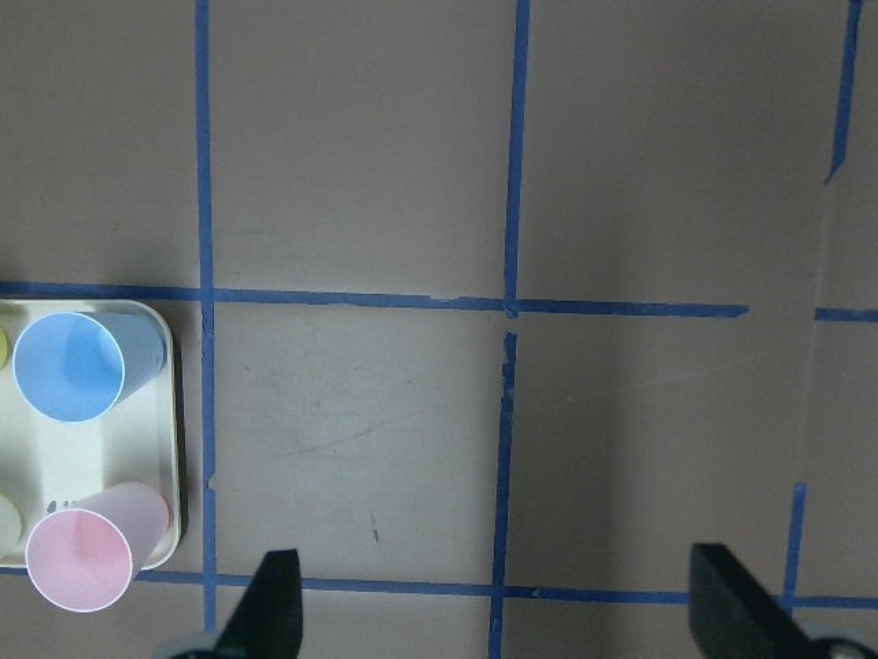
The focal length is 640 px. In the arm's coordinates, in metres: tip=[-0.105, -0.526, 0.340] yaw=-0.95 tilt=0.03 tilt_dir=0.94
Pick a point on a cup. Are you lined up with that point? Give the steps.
Cup: at (87, 549)
Going straight down, the gripper lands at: (466, 368)
Gap right in the image ≈ -0.285 m
Gap up in the image ≈ -0.126 m
Image right, in the arm's axes = (cos(yaw), sin(yaw)) = (cos(-0.95), sin(-0.95)) = (0.582, -0.813)
Image up, in the arm's axes = (-sin(yaw), cos(yaw)) = (0.813, 0.582)
Move = gap right * image right + gap up * image up = -0.285 * (0.582, -0.813) + (-0.126) * (0.813, 0.582) = (-0.268, 0.158) m
Target = tip + move = (-0.105, -0.526) + (-0.268, 0.158) = (-0.373, -0.368) m
Length of the move = sqrt((-0.268)^2 + 0.158^2) = 0.311 m
Lined up (within 0.02 m)? 0.311 >= 0.02, so no
